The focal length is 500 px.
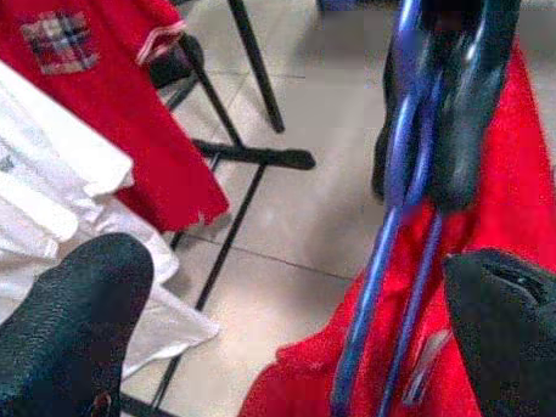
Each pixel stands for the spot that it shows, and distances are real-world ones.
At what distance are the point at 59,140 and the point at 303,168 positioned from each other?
0.677m

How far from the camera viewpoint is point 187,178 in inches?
36.31

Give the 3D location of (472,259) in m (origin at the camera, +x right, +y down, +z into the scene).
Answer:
(0.037, 0.010, 0.095)

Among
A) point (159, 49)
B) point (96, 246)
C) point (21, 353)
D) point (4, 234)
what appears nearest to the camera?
point (21, 353)

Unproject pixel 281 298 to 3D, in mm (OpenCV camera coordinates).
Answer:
(7, 190, 1031)

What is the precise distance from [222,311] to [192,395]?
0.594ft

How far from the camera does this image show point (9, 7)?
2.104ft

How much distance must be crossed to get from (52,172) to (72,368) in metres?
0.625

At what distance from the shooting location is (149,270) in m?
0.103

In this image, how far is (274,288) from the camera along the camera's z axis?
104.7 centimetres

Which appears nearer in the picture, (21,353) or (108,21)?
(21,353)

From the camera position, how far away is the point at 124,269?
0.090 metres

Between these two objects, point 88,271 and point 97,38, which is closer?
point 88,271

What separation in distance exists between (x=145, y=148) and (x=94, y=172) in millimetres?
214

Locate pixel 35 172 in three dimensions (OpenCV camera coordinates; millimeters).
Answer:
(-316, -48, 626)

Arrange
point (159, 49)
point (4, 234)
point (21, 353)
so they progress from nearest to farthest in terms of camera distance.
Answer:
point (21, 353)
point (4, 234)
point (159, 49)

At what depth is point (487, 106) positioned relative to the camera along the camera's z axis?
15.7 cm

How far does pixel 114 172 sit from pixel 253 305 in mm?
486

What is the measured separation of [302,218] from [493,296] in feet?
3.406

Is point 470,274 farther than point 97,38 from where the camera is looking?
No

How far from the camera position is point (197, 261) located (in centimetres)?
112.6

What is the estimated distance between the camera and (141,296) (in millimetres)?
99

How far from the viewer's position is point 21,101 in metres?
0.566
